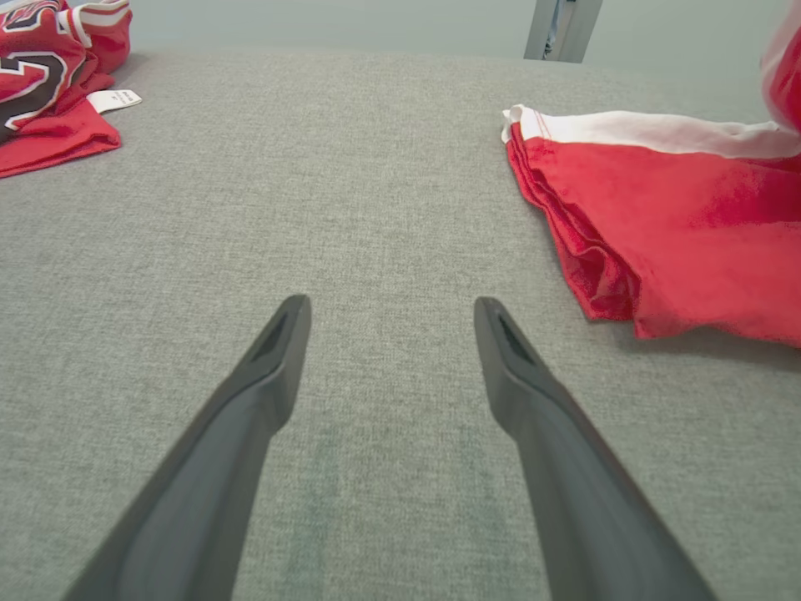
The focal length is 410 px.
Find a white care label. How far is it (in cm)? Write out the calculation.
Position in the image: (110, 98)
Opposite edges: (91, 104), (135, 93)
Size in the image = √((135 - 91)² + (104 - 93)²) = 45 px
Actual size ≈ 3.0 cm
Depth = focal length · actual size / size in the image = 410 · 3.0 / 45 = 27.3 cm
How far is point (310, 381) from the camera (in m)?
0.151
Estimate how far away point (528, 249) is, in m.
0.190
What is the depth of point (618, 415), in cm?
14.5
